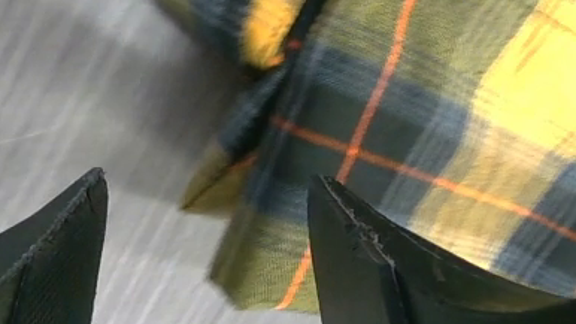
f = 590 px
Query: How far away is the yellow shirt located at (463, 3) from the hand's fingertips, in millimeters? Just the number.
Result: 88
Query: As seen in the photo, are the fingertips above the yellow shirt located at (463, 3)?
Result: no
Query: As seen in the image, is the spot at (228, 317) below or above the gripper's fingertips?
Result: below
